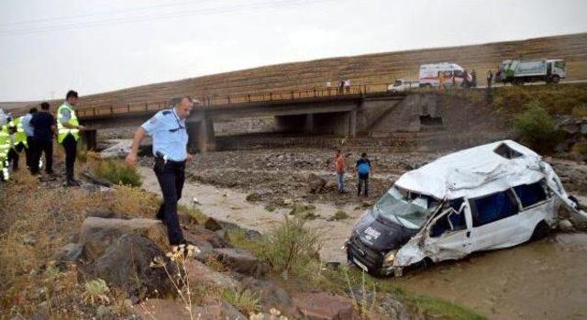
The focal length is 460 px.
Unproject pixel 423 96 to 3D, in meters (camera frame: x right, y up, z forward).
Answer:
(10.16, 4.95, 36.31)

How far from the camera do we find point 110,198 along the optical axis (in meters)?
8.00

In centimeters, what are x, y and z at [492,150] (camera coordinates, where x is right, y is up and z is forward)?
(521, 24, 1216)

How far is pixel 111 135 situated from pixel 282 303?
5601 cm

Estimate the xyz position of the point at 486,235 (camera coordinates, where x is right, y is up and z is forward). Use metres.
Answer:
(4.36, -1.70, 10.48)

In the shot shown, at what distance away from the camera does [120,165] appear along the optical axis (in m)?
15.7

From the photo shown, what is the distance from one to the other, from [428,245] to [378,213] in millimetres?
1480

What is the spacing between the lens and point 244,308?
4.64 metres

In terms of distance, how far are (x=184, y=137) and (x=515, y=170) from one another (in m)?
8.65

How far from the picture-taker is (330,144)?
3653 cm

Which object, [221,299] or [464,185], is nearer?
[221,299]

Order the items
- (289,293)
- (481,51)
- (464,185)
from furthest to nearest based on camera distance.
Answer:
1. (481,51)
2. (464,185)
3. (289,293)

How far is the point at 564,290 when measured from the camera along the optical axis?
9.23m

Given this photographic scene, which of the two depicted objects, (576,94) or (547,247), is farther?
(576,94)

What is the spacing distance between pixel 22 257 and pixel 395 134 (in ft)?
109

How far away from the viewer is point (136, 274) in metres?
4.26

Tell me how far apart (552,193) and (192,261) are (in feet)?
32.4

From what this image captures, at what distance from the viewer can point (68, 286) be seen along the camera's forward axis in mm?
4324

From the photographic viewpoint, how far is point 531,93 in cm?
3238

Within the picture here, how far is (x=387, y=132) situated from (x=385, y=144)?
137 inches

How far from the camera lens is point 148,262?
174 inches

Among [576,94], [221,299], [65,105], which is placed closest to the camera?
[221,299]

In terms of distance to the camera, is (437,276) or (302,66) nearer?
(437,276)
